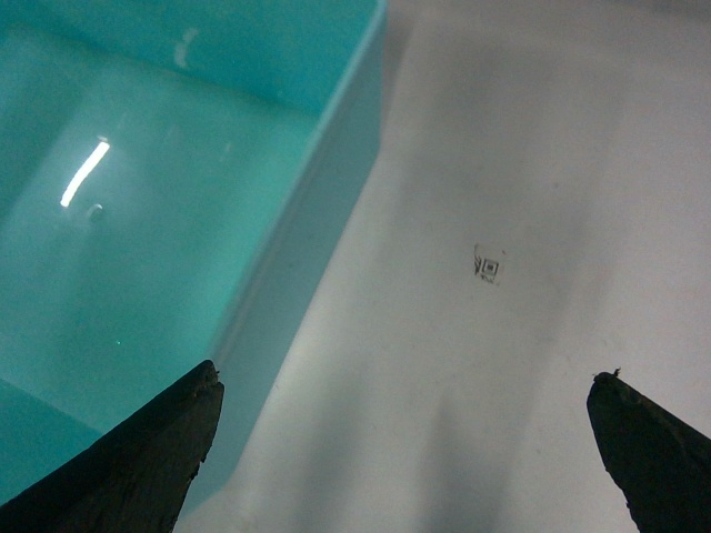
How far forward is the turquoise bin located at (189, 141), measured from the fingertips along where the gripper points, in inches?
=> 8.5 in
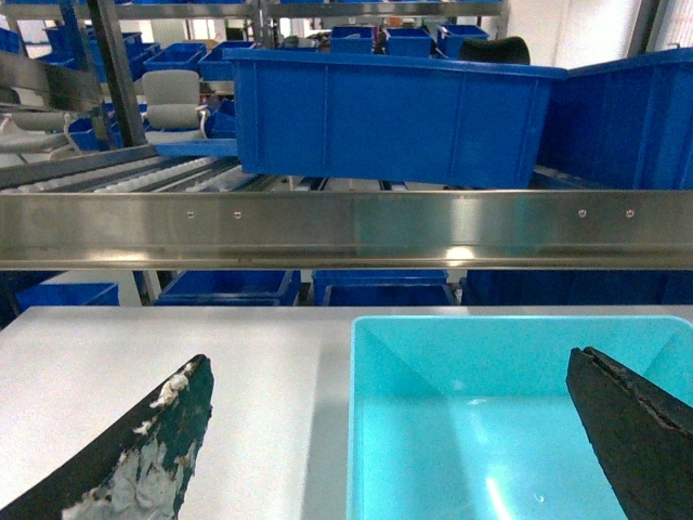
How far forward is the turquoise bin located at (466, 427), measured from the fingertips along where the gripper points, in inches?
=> 8.2 in
